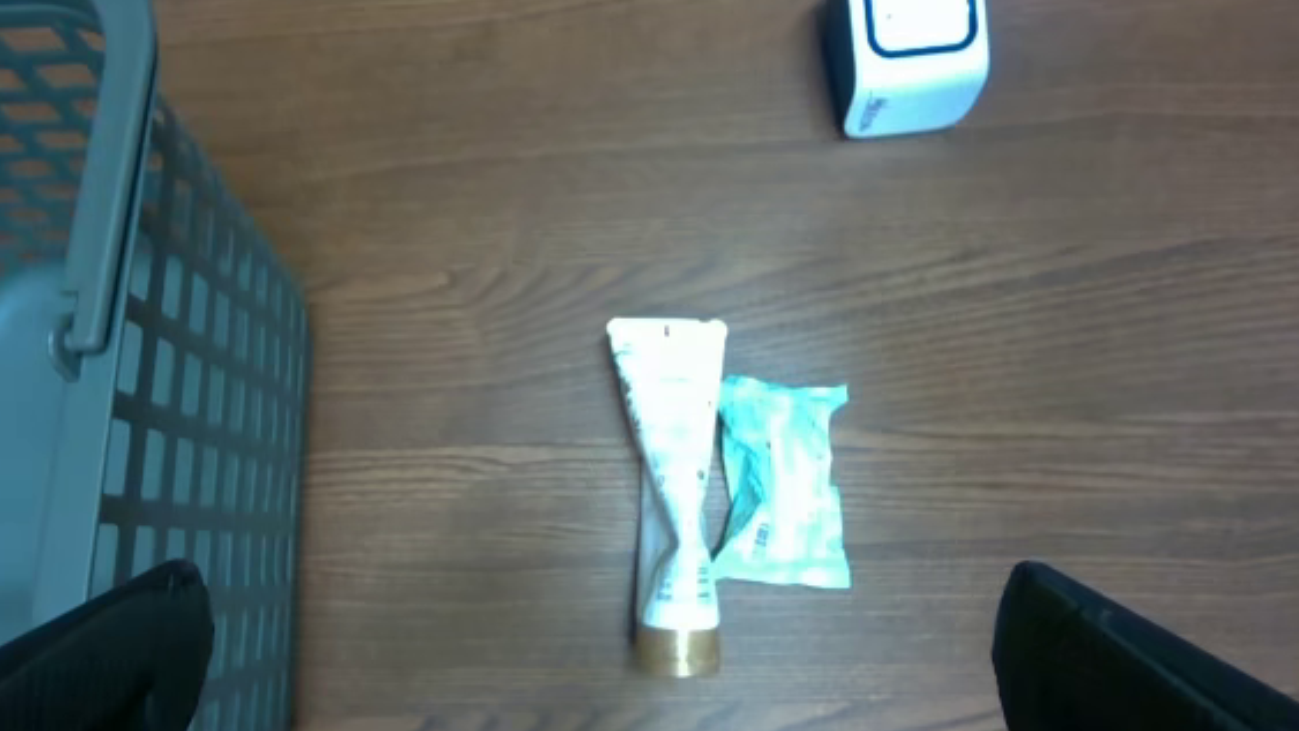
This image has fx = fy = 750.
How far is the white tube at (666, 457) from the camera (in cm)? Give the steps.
Actual span ≈ 20.9 cm
Endpoints: (666, 319), (666, 674)
Apparent span = 674 − 319 = 355 px
Depth = focal length × actual span / apparent span = 750 × 20.9 / 355 = 44.2 cm
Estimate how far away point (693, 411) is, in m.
0.455
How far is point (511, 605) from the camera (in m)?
0.467
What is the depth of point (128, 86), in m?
0.251
